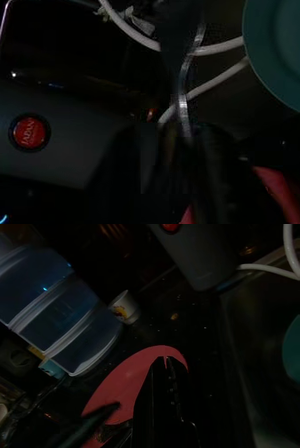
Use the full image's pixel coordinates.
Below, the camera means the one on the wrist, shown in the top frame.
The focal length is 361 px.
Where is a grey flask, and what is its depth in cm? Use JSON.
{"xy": [39, 139], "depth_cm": 43.5}
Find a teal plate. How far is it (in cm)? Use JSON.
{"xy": [287, 32], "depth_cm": 36.3}
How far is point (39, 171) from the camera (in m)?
0.440
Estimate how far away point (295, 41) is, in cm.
35.8
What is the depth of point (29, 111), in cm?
44.2
